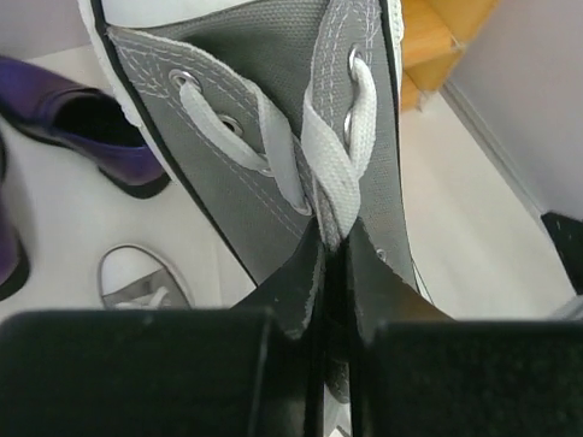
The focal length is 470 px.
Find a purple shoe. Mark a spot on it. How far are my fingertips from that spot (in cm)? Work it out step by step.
Where the fingertips would meet: pixel (336, 227), depth ≈ 14.9 cm
Purple shoe: pixel (63, 112), depth ≈ 56.9 cm
Forward = object depth - fingertip depth = 56.9 - 14.9 = 42.0 cm
Right of the fingertips ≈ -33.7 cm
Down from the fingertips ≈ -8.6 cm
Total distance = √(forward² + right² + down²) = √(42.0² + (-33.7)² + (-8.6)²) = 54.5 cm
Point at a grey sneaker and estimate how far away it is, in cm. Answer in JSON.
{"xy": [135, 279], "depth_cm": 54.1}
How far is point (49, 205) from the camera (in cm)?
59.7
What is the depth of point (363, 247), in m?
0.114
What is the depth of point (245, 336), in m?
0.035
